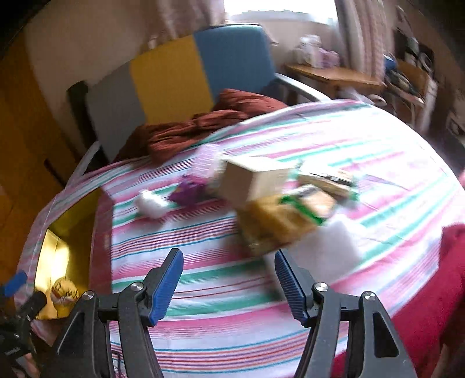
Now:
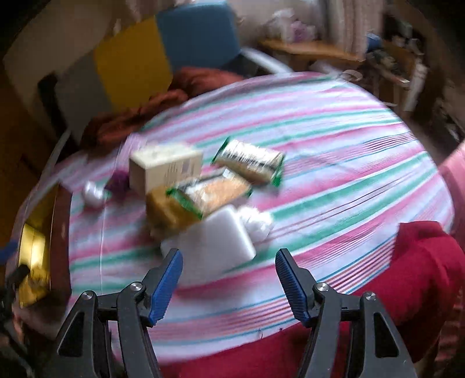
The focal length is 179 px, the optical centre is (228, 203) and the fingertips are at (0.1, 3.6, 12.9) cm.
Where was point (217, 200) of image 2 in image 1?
[328, 209]
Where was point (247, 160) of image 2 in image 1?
[327, 177]
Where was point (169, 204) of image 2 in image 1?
[283, 212]
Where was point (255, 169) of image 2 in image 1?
[337, 185]
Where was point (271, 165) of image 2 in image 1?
[348, 181]
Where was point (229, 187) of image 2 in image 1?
[327, 200]
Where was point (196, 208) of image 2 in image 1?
[317, 214]
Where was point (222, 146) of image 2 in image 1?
[298, 163]
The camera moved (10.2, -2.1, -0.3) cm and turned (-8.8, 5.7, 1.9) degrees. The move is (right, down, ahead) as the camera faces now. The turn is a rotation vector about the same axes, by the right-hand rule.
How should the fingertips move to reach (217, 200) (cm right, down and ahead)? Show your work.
Match in image 1: (328, 209)
Lens distortion: too large to triangulate
Estimated depth: about 18.8 cm
Right of the camera = (x - centre x) * depth / focal length = (217 - 228) * 18.8 / 179 = -1.2 cm
Down from the camera = (y - centre y) * depth / focal length = (200 - 203) * 18.8 / 179 = -0.3 cm
Offset = (right, down, depth) - fingertips = (-1.2, -0.3, 18.8) - (0.1, 3.6, 12.9) = (-1.3, -3.9, 5.9) cm
Between the fingers? no
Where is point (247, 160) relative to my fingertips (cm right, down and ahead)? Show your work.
Match in image 1: (327, 177)
Lens distortion: too large to triangulate
Estimated depth: about 25.8 cm
Right of the camera = (x - centre x) * depth / focal length = (247 - 228) * 25.8 / 179 = 2.7 cm
Down from the camera = (y - centre y) * depth / focal length = (160 - 203) * 25.8 / 179 = -6.2 cm
Offset = (right, down, depth) - fingertips = (2.7, -6.2, 25.8) - (0.1, 3.6, 12.9) = (2.6, -9.8, 12.9) cm
Between the fingers? no
